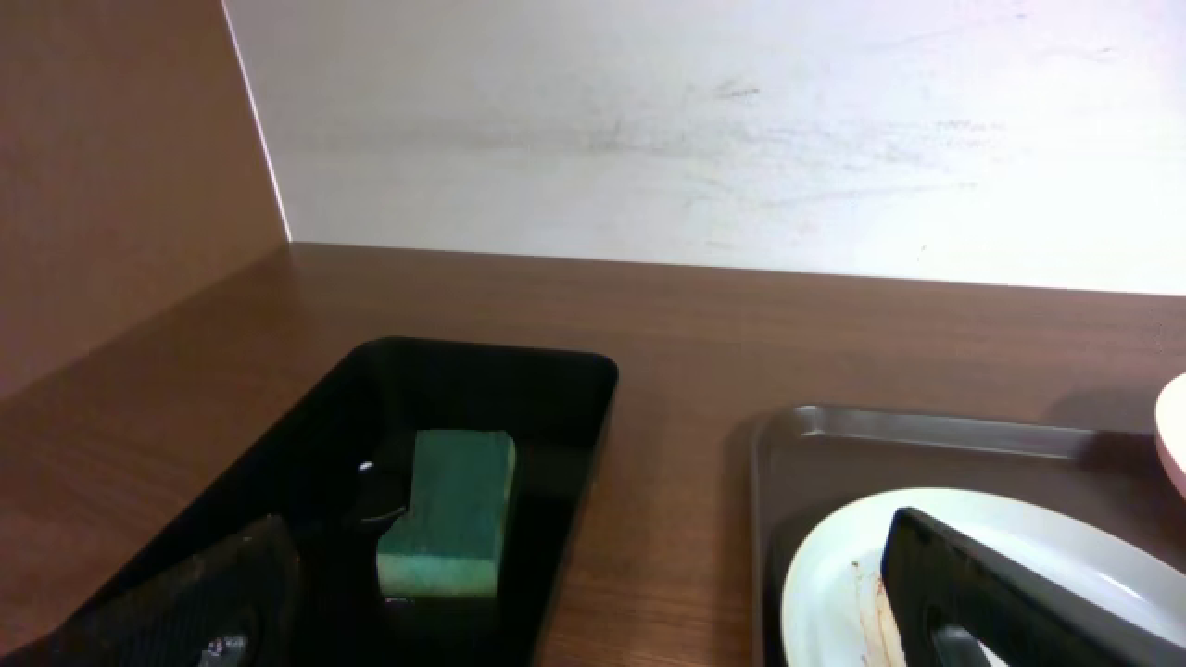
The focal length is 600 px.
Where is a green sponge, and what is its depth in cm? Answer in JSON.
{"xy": [438, 556], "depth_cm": 26.7}
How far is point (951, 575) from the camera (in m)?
0.080
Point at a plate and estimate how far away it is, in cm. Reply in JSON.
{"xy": [838, 619], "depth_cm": 26.5}
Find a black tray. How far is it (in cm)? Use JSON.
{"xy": [410, 386], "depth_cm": 41.9}
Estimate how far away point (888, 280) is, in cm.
57.5
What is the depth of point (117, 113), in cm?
50.9
